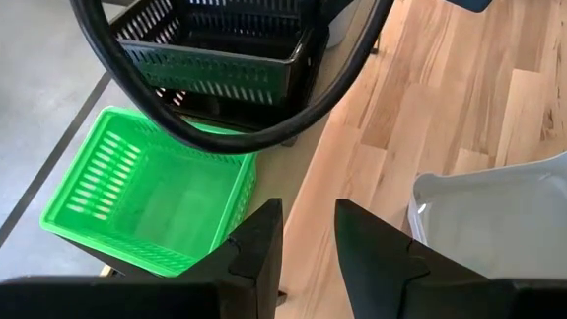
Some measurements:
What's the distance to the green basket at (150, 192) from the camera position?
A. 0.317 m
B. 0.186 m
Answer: A
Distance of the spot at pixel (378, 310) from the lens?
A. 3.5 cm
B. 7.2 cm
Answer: B
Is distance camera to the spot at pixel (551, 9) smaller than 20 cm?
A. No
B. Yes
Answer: A
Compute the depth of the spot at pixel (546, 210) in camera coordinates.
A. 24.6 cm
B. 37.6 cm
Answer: B
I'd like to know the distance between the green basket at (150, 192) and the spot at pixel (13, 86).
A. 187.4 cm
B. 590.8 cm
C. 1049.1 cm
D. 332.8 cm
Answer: A
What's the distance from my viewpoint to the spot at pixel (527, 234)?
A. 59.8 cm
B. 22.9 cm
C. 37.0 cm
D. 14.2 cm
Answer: C
